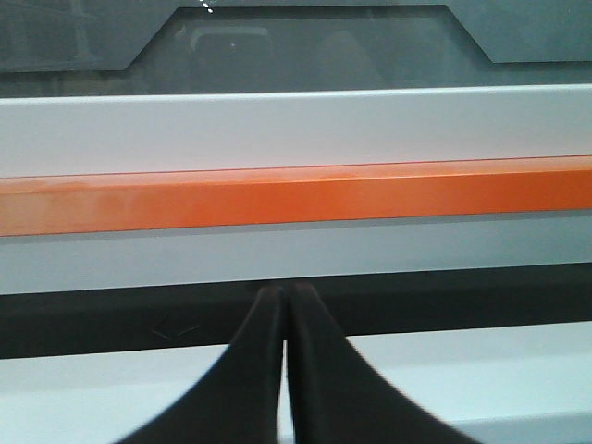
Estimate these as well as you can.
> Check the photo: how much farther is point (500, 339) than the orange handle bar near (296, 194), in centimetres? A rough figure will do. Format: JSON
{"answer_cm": 5}
